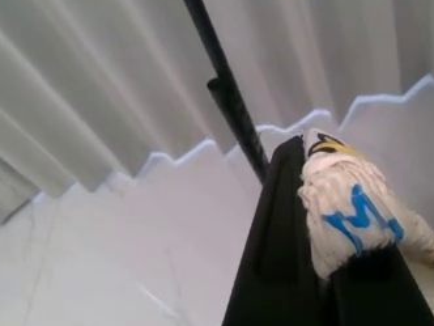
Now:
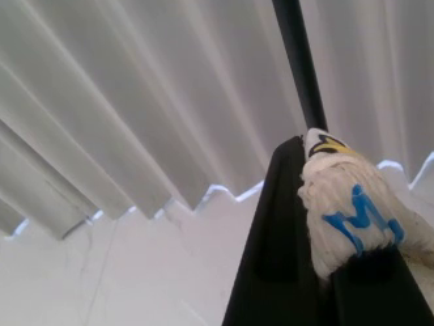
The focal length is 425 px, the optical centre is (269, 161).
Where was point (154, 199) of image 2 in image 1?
[96, 173]
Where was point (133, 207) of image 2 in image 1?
[76, 183]
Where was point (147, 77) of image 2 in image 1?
[70, 40]
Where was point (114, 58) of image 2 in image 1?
[34, 20]
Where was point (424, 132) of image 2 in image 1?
[347, 80]
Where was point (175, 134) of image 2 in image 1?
[107, 100]
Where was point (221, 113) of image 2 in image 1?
[150, 72]
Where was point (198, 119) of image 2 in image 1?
[127, 81]
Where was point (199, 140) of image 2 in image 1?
[132, 104]
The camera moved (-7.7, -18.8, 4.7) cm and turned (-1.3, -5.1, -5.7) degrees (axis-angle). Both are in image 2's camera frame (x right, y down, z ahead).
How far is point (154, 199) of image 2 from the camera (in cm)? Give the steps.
Match in image 1: (96, 173)
Lens distortion: small
Without the rotation = (96, 173) rotated by (1.3, 5.1, 5.7) degrees = (139, 148)
Disparity in y = 148 - 199 = -51 px
Pixels from centre = 148 - 161 = -13 px
Depth = (focal length × move down - pixels from centre × move ahead) / disparity = (425 × (-18.8) - (-13) × 4.7) / (-51) = (-7990 - (-61.1)) / (-51) = -7928.9 / (-51) = 155.5 cm
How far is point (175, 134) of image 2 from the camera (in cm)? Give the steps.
Match in image 1: (107, 100)
Lens distortion: small
Without the rotation = (107, 100) rotated by (1.3, 5.1, 5.7) degrees = (155, 78)
Disparity in y = 78 - 134 = -56 px
Pixels from centre = 78 - 161 = -83 px
Depth = (focal length × move down - pixels from centre × move ahead) / disparity = (425 × (-18.8) - (-83) × 4.7) / (-56) = (-7990 - (-390.1)) / (-56) = -7599.9 / (-56) = 135.7 cm
